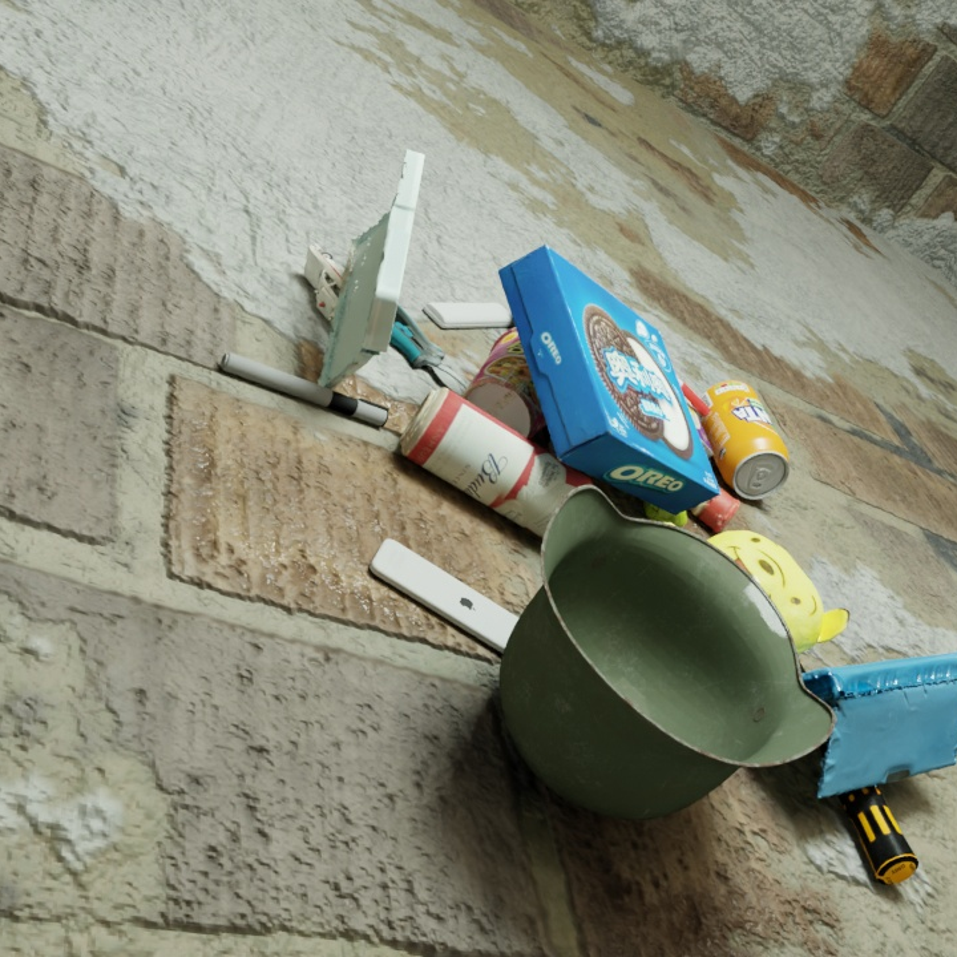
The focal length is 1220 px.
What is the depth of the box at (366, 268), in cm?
103.6
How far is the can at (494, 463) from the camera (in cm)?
102.8
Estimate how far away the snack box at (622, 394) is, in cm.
112.1
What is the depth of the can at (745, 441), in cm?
141.6
